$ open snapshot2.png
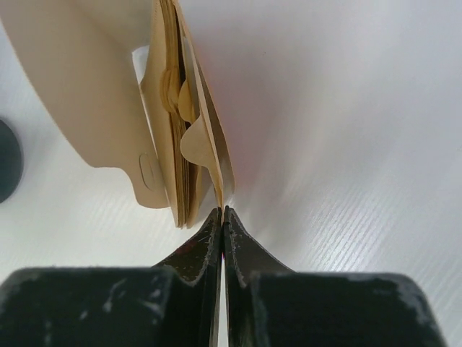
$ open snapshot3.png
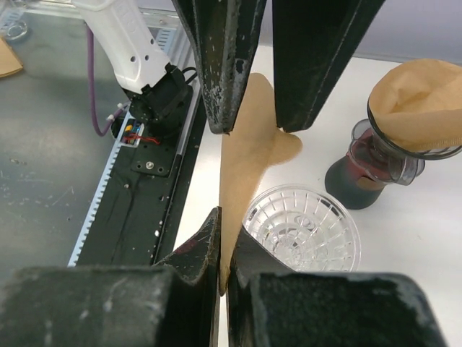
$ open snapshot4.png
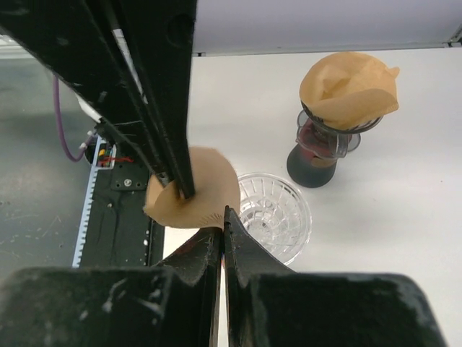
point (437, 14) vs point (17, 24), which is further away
Point (437, 14).

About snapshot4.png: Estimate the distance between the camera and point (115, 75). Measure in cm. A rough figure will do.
8 cm.

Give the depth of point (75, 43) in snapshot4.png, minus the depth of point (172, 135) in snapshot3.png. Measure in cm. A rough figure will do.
-45 cm.

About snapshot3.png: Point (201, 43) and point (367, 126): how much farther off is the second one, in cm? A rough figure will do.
28 cm.

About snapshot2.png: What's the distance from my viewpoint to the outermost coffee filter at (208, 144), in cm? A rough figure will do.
14 cm.

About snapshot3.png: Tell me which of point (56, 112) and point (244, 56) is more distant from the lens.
Point (56, 112).

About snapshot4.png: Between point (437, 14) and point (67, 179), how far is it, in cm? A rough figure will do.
90 cm.

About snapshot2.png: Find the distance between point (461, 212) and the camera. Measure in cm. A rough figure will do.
18 cm.

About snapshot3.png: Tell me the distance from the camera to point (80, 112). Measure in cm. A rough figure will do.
56 cm.

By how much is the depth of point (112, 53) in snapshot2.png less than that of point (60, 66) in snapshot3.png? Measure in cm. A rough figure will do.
42 cm.

